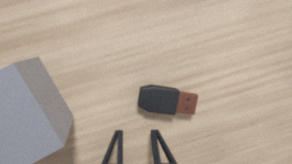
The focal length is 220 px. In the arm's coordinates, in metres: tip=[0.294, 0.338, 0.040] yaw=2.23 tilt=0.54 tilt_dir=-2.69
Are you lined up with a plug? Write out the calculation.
Plug: pixel (166, 100)
Where the gripper would land: (135, 129)
Offset right in the image ~ 0.017 m
Offset up in the image ~ 0.019 m
Image right, in the arm's axes = (cos(yaw), sin(yaw)) = (cos(2.23), sin(2.23)) = (-0.612, 0.790)
Image up, in the arm's axes = (-sin(yaw), cos(yaw)) = (-0.790, -0.612)
Move = offset right * image right + offset up * image up = 0.017 * (-0.612, 0.790) + 0.019 * (-0.790, -0.612) = (-0.025, 0.002) m
Target = tip + move = (0.294, 0.338) + (-0.025, 0.002) = (0.269, 0.340) m
Distance to move = sqrt((-0.025)**2 + 0.002**2) = 0.025 m
Lined up (within 0.02 m)? 0.025 >= 0.02, so no
